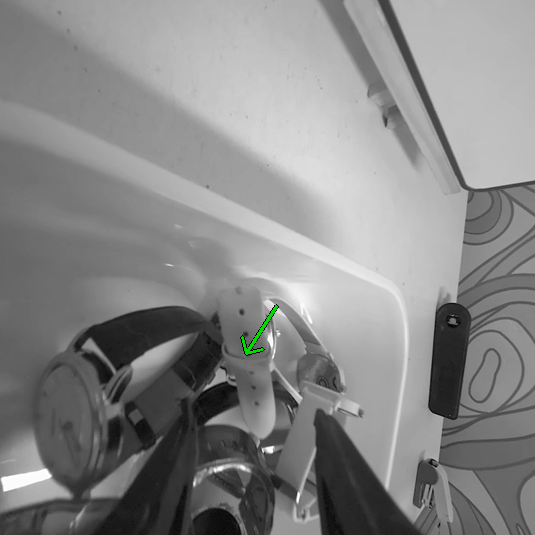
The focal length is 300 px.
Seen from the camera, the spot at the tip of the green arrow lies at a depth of 10 cm.
